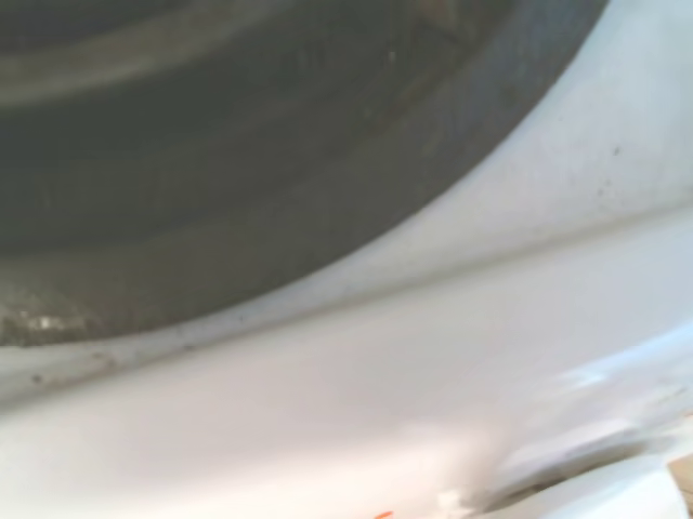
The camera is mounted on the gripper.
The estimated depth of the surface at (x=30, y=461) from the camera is four inches.
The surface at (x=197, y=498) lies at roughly four inches from the camera.
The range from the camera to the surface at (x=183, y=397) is four inches.
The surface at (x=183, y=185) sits four inches from the camera.
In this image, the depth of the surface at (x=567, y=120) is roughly five inches.
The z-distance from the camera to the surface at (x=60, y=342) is four inches.
